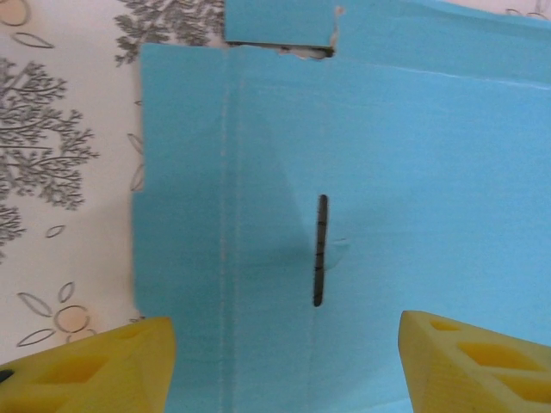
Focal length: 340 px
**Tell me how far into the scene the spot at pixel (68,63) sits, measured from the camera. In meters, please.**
About 0.095 m.

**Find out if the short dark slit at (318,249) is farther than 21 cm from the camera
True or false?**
False.

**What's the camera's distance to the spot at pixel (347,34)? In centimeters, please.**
Around 11.5 cm.

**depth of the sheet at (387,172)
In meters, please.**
About 0.127 m.

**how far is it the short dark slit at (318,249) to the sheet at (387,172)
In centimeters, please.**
Approximately 3.9 cm.

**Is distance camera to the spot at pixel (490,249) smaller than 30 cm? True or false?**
True.

